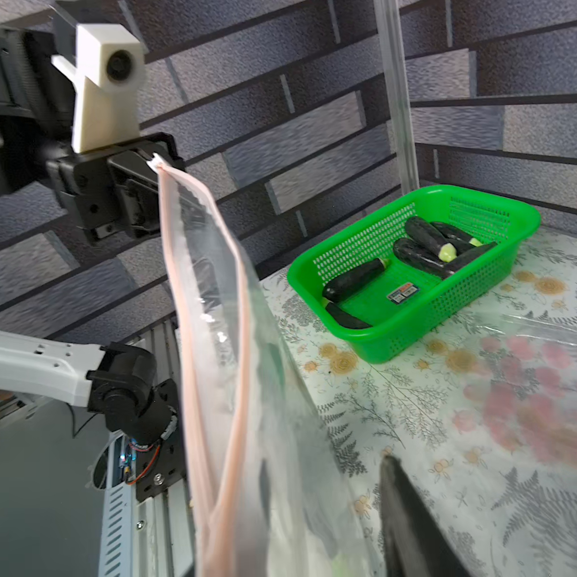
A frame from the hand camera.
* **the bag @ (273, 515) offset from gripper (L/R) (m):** left by 0.012
